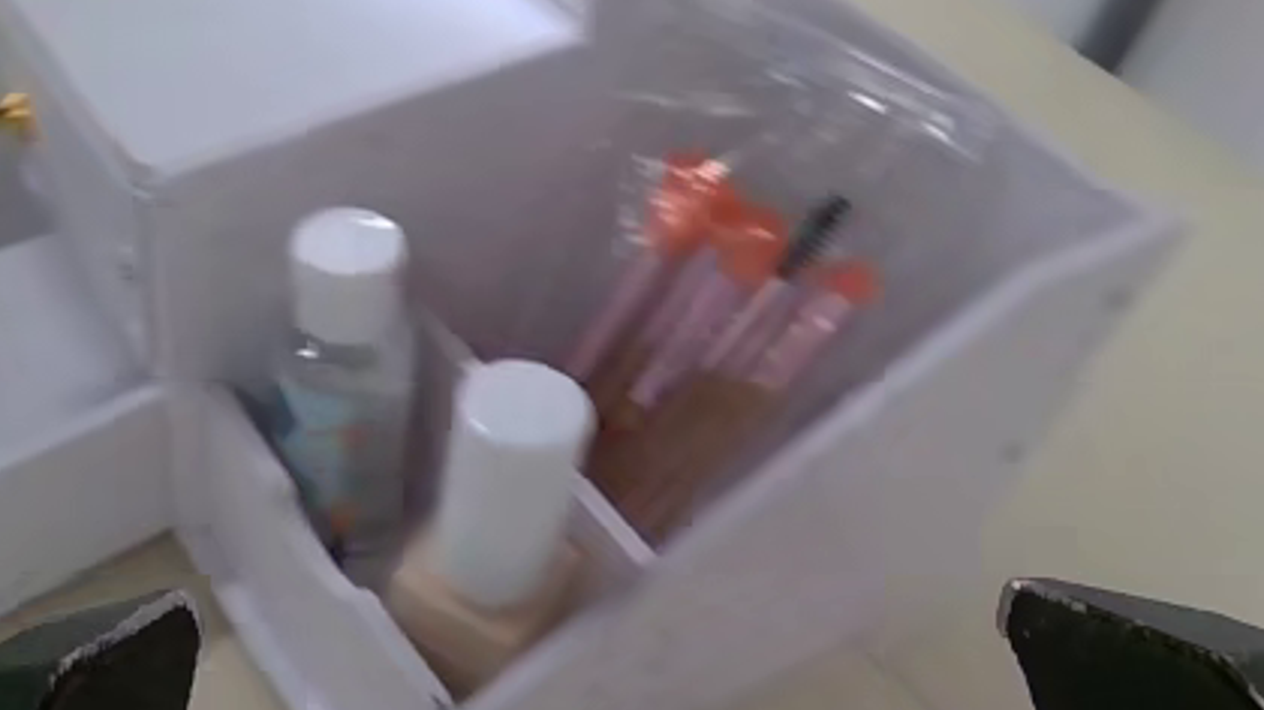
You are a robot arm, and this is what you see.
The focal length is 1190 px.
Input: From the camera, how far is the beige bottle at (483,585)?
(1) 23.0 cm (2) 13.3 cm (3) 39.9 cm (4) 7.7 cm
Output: (1)
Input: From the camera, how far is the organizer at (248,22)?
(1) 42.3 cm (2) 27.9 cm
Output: (2)
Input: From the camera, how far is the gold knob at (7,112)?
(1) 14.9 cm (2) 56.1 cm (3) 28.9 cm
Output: (3)
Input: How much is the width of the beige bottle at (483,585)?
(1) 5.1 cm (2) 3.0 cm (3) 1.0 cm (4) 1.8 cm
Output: (2)
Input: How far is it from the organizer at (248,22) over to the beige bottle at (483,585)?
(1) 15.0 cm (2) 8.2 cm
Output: (1)
